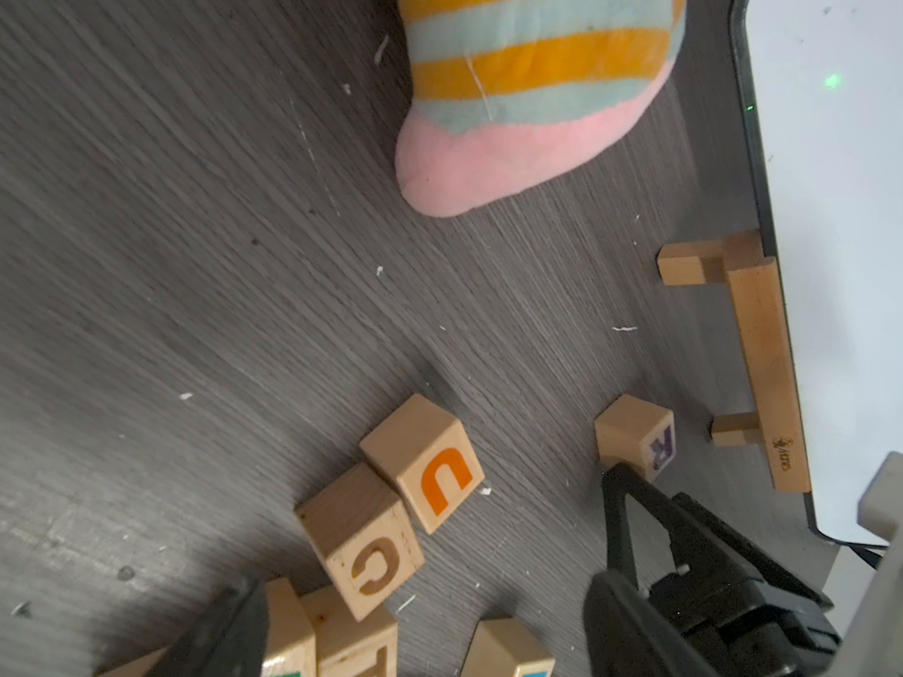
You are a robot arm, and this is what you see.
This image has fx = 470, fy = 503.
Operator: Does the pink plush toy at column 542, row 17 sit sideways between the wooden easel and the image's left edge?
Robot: yes
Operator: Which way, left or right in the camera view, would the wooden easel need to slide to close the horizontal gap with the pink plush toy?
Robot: left
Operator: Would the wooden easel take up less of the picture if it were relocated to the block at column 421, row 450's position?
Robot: no
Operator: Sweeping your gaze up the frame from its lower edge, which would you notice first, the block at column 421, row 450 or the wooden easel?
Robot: the block
